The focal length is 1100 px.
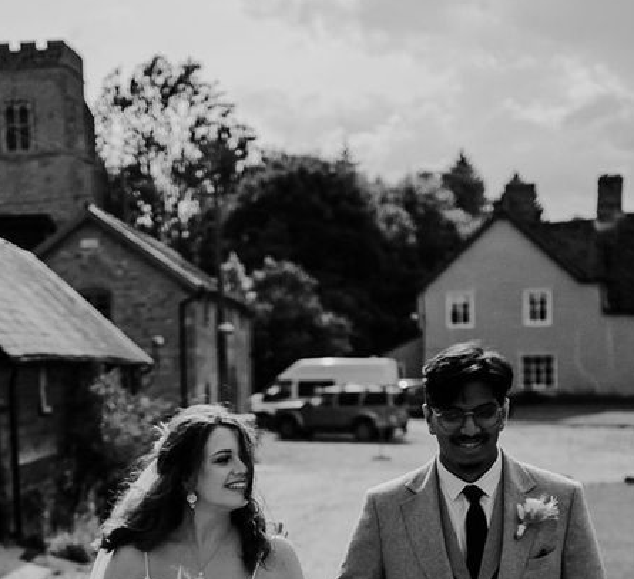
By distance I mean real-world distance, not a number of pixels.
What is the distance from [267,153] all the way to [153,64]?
47.1ft

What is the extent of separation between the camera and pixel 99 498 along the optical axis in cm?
1850

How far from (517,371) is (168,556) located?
4475 centimetres

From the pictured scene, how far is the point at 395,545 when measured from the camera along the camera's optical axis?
138 inches

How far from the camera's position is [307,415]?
116 feet

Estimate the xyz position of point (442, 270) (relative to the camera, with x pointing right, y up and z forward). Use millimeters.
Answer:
(5483, 829, 48229)

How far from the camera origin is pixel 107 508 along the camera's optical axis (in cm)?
1820

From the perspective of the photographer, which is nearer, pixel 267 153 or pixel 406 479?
pixel 406 479

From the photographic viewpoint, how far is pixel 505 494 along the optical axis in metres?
3.54

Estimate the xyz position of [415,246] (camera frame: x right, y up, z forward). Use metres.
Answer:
(5.80, 2.54, 65.17)

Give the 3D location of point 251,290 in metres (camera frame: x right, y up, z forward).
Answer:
(-2.96, -0.04, 49.79)

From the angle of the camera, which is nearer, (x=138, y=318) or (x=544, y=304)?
(x=138, y=318)

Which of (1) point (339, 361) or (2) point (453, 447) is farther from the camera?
(1) point (339, 361)

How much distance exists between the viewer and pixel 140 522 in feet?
13.3

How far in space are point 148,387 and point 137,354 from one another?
9.87m

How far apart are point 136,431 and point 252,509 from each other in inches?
610

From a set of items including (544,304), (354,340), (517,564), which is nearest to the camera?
(517,564)

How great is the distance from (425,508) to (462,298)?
45.1m

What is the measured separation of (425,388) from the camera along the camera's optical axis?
11.7ft

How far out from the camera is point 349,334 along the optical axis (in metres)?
51.9

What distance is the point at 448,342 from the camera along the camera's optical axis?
1899 inches

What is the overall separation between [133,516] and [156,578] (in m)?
0.25

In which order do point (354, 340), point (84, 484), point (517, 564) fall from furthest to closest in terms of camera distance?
point (354, 340) > point (84, 484) > point (517, 564)
